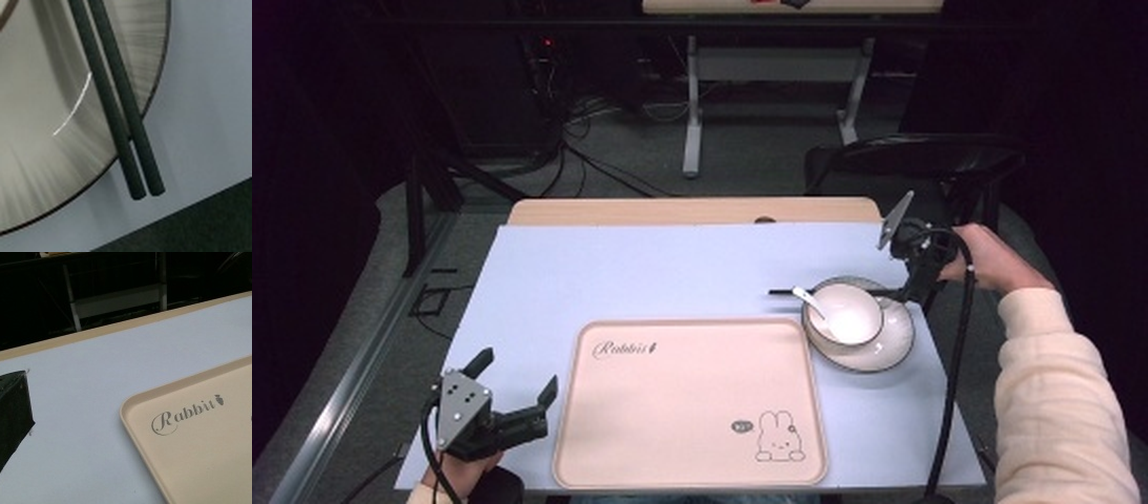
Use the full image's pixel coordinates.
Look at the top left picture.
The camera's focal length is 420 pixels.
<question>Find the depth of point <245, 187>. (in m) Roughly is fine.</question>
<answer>About 1.00 meters</answer>
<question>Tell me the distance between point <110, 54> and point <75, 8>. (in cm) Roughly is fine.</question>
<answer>About 2 centimeters</answer>
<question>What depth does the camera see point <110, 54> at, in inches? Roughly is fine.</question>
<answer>About 6 inches</answer>
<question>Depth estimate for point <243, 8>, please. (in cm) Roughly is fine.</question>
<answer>About 21 centimeters</answer>
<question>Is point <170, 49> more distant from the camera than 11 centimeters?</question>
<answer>Yes</answer>
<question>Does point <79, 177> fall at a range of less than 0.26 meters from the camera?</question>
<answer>Yes</answer>
